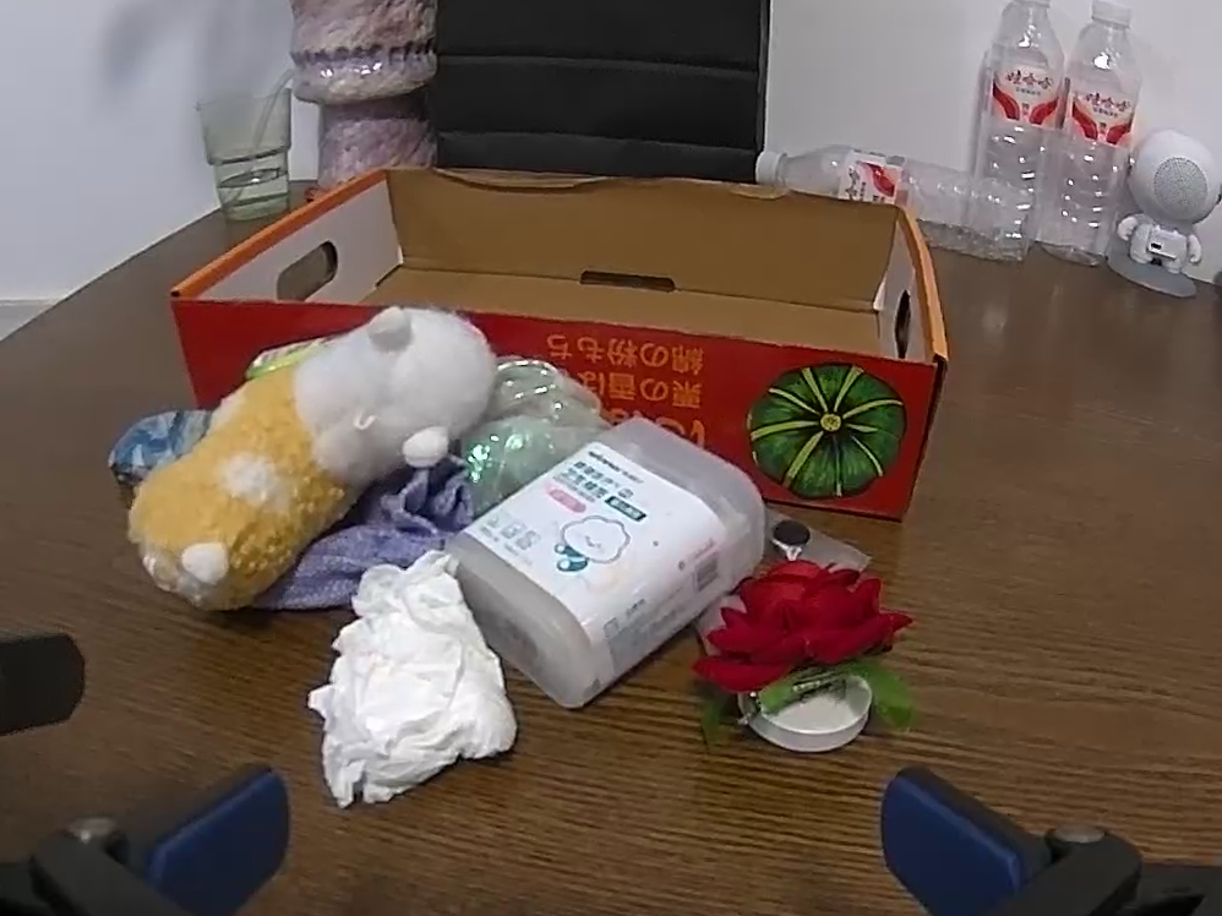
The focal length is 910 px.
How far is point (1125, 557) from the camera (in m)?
0.34
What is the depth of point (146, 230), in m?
0.94
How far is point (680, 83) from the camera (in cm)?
61.1
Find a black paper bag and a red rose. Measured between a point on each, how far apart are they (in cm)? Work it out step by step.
Black paper bag: pixel (601, 21), depth: about 59.7 cm
Red rose: pixel (806, 612), depth: about 24.6 cm
Difference across the image: about 42.0 cm
Depth difference = 59.7 - 24.6 = 35.1 cm
Straight-line distance = sqrt(difference across the image^2 + depth difference^2) = sqrt(42.0^2 + 35.1^2) = 54.7 cm
